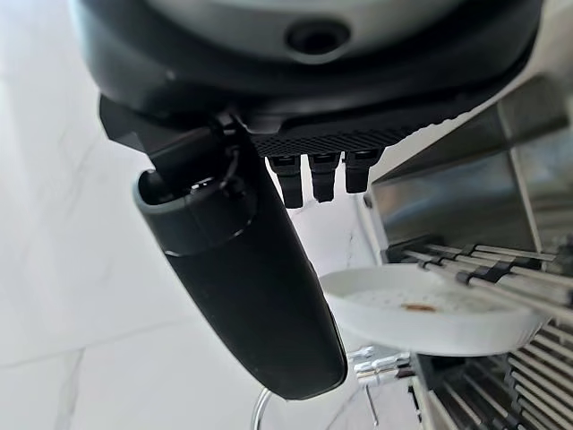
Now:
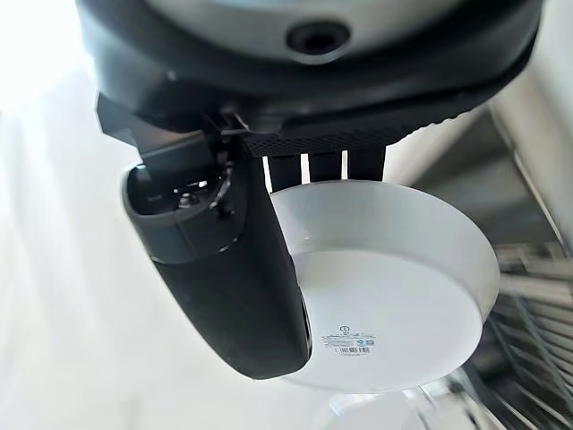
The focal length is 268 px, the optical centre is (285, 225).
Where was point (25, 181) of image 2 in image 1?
out of view
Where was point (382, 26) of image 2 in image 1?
on the gripper
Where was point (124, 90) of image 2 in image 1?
on the gripper
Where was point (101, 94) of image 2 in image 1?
on the gripper
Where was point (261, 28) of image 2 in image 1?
on the gripper
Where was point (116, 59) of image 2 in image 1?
on the gripper
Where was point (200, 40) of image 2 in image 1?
on the gripper
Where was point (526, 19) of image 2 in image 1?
on the gripper
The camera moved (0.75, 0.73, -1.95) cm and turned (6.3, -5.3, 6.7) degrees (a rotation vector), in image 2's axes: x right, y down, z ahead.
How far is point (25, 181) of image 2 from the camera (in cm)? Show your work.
Match in image 1: out of view, so can't triangulate
Estimated depth ≈ 63.3 cm
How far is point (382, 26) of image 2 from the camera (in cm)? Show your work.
Match in image 1: it moves with the camera, so can't triangulate
Estimated depth ≈ 4.1 cm
